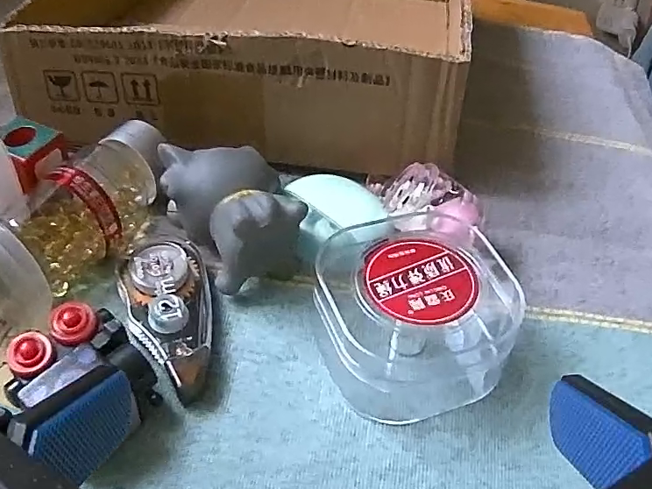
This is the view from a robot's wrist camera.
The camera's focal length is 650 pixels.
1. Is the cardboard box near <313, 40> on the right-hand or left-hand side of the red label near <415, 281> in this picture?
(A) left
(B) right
(A)
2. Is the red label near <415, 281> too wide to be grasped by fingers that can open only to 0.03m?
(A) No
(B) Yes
(B)
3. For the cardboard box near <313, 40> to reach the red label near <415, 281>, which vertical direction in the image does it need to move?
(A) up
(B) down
(B)
